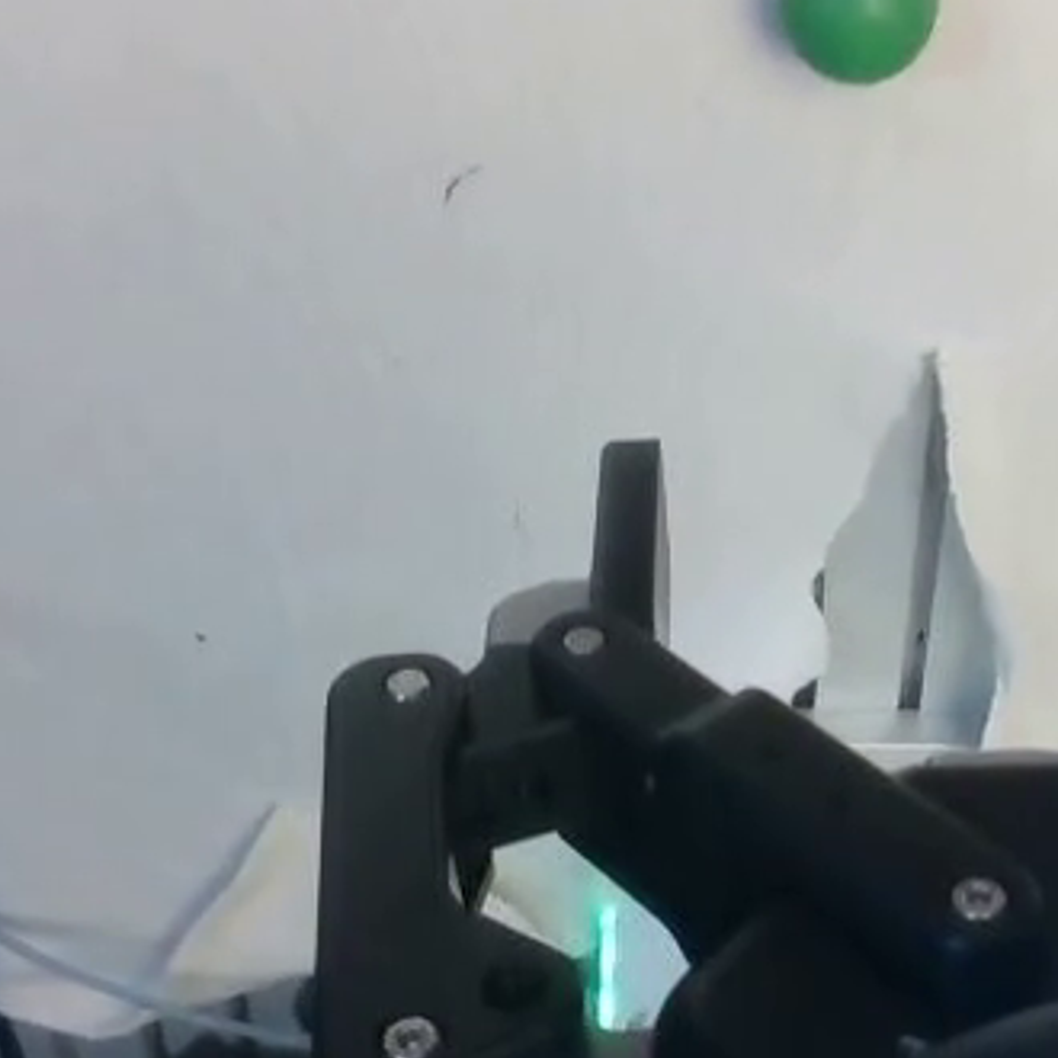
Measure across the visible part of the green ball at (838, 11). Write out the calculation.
Real size: about 4.5 cm
Edge pixels: (771, 11), (937, 11)
Size in the image = 937 - 771 = 166 px
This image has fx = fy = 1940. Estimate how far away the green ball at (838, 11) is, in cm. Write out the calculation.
Distance from the camera = focal length * real size / size in the image = 1940 * 4.5 / 166 = 52.6 cm
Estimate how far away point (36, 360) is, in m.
0.631
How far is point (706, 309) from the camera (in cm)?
61.6
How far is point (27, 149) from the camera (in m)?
0.579
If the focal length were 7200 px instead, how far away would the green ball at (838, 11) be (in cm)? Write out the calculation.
Distance from the camera = focal length * real size / size in the image = 7200 * 4.5 / 166 = 195.2 cm
